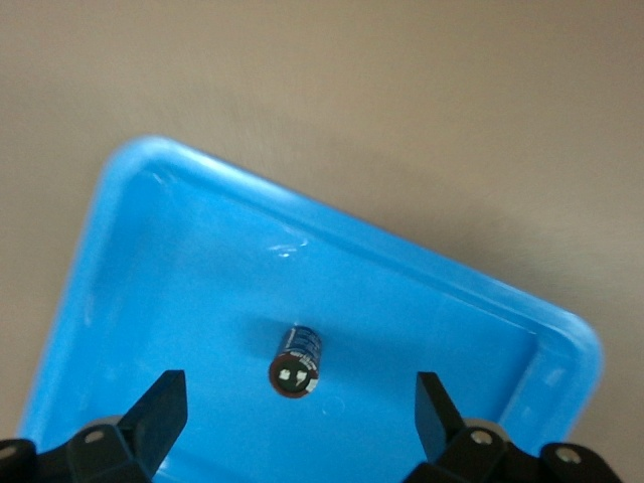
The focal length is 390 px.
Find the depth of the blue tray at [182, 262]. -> 271 mm
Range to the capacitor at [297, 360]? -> 227 mm
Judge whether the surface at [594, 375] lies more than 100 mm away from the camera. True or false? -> true
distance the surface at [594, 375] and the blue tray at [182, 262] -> 276 mm
